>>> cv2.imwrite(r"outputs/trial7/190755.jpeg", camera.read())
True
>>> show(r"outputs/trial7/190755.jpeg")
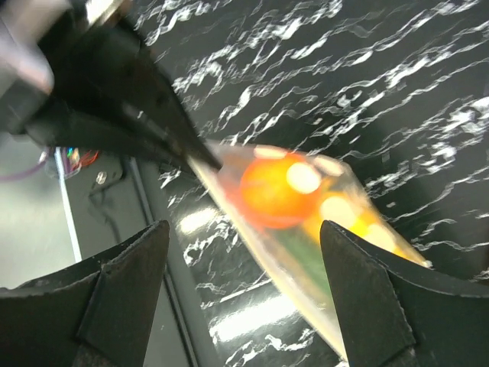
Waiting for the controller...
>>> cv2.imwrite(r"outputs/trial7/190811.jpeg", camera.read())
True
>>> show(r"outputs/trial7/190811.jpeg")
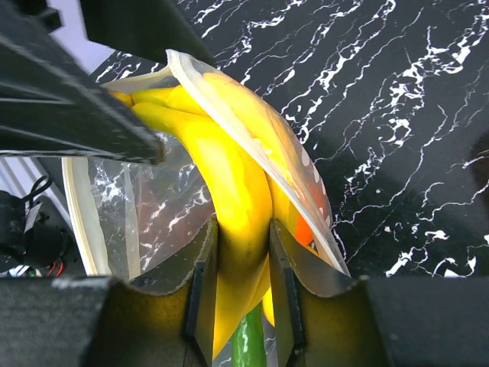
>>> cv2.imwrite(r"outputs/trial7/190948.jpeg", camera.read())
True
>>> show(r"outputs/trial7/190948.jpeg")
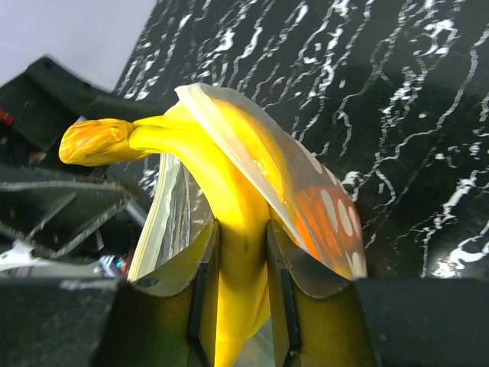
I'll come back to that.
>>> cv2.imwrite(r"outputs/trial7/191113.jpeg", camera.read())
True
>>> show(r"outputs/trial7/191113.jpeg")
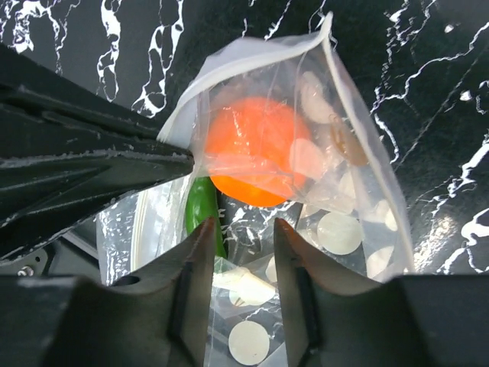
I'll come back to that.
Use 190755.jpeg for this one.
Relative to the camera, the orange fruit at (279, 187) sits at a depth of 10 inches.
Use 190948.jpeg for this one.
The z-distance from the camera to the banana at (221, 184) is 5 inches.
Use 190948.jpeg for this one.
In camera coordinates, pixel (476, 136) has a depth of 12 inches.
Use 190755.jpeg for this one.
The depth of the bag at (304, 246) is 8 inches.
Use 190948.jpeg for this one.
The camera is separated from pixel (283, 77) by 17 inches.
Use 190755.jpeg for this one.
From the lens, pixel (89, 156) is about 20 inches away.
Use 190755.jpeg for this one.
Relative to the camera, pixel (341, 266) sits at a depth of 5 inches.
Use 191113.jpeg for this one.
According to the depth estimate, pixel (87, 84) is 11 inches from the camera.
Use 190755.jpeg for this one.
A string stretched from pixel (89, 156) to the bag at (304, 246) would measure 17 inches.
